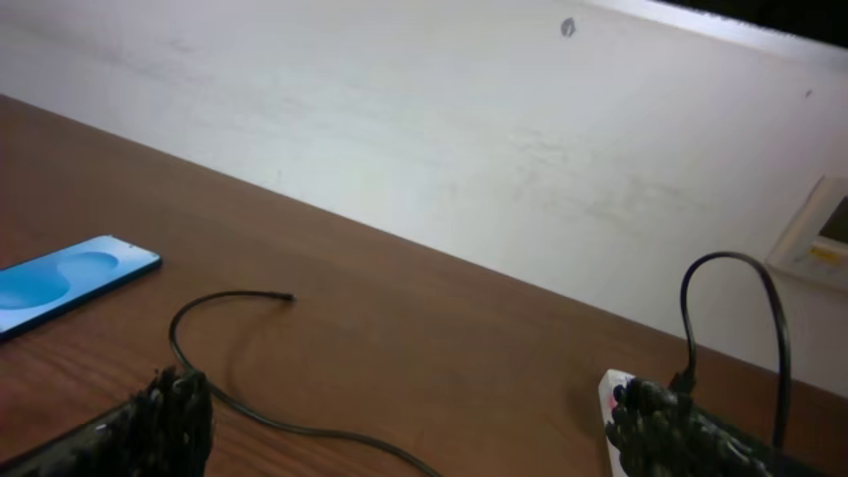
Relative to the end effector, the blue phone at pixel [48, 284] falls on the left.
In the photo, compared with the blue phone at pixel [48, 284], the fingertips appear lower.
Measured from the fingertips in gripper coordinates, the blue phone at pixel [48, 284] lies 0.314 m left, 0.113 m down and 0.235 m forward.
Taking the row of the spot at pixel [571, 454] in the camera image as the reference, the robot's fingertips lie above it.
